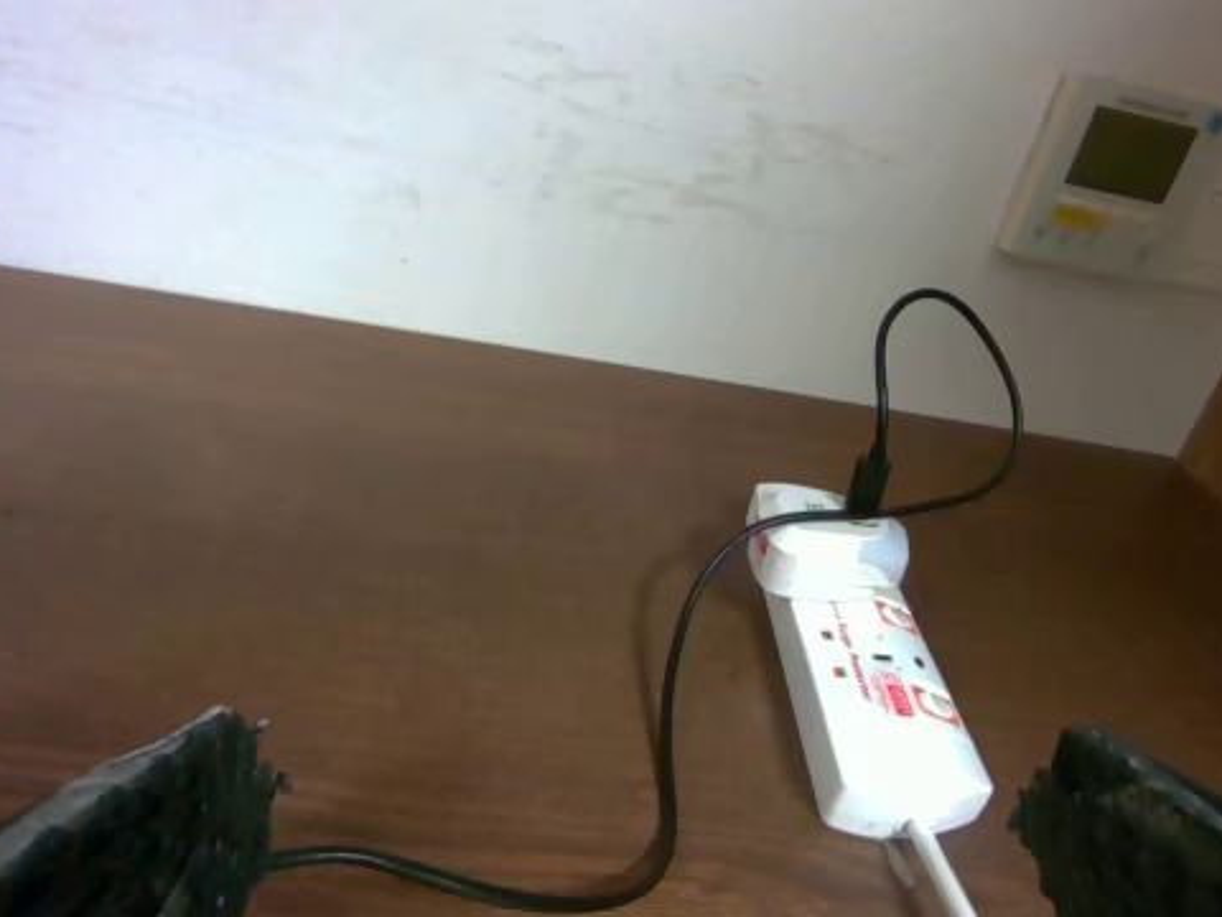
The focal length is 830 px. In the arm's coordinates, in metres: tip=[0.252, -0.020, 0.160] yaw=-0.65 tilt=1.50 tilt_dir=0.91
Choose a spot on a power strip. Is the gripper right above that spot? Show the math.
Power strip: at (894, 762)
Where the gripper would land: below the picture
Offset right in the picture ≈ 0.117 m
Offset up in the picture ≈ 0.147 m
Picture right, in the arm's axes = (cos(yaw), sin(yaw)) = (cos(-0.65), sin(-0.65)) = (0.796, -0.605)
Picture up, in the arm's axes = (-sin(yaw), cos(yaw)) = (0.605, 0.796)
Move = offset right × picture right + offset up × picture up = 0.117 × (0.796, -0.605) + 0.147 × (0.605, 0.796) = (0.182, 0.046) m
Goal = tip + move = (0.252, -0.020) + (0.182, 0.046) = (0.434, 0.026) m
Distance to move = √(0.182² + 0.046²) = 0.188 m
Lined up (within 0.02 m)? 0.188 ≥ 0.02, so no
